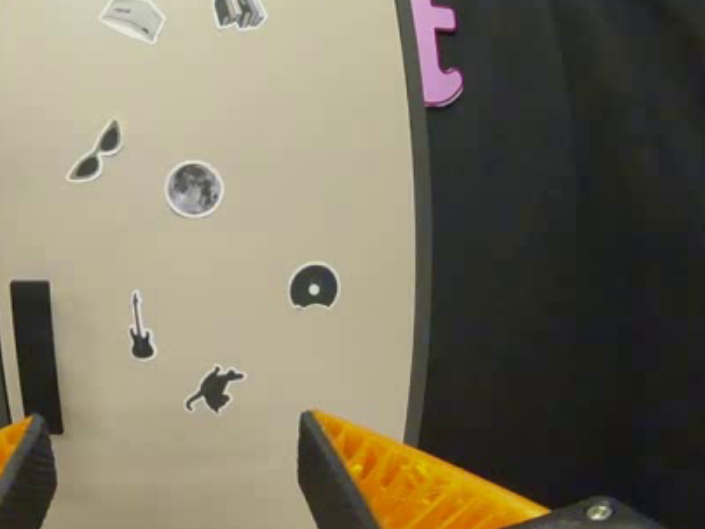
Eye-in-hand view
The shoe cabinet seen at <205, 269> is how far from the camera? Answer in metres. 0.404
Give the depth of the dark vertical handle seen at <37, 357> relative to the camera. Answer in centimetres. 34.6
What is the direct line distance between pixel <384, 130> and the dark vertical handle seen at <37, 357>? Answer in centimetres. 32.5
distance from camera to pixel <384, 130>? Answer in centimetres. 44.3
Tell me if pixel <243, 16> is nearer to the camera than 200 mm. No
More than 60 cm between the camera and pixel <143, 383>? No
